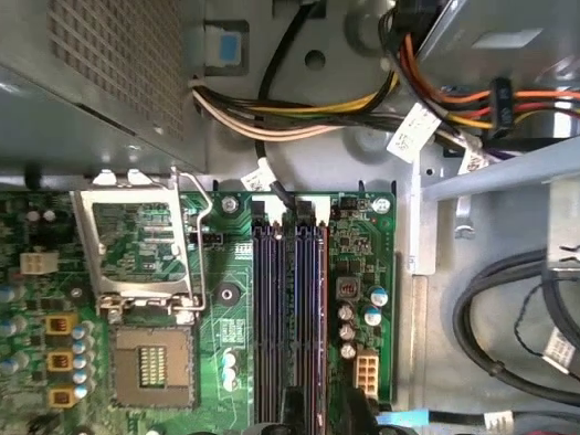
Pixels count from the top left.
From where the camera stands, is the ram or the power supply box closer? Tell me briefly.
the power supply box
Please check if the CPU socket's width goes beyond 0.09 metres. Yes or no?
No
